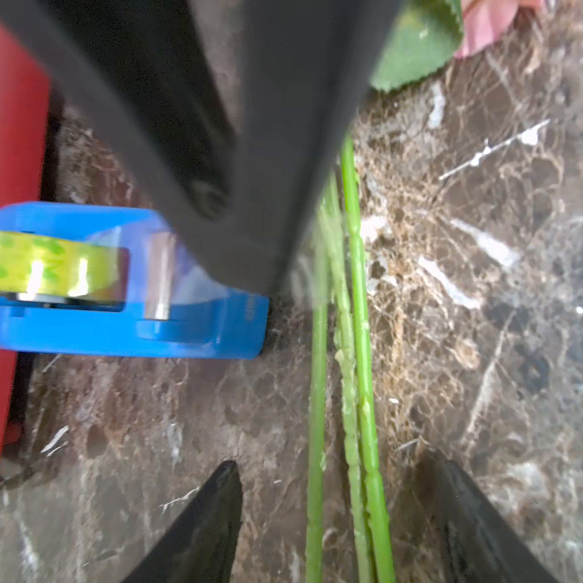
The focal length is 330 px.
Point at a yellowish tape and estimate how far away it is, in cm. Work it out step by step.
Location: (24, 264)
Opposite edges: (42, 295), (50, 237)
Span in the image = √((50 - 42)² + (295 - 237)²) = 59 px
Actual span ≈ 1.8 cm
Distance from the camera = focal length × actual span / span in the image = 330 × 1.8 / 59 = 10.1 cm
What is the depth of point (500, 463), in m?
0.097
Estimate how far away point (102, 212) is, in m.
0.122
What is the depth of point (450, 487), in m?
0.084
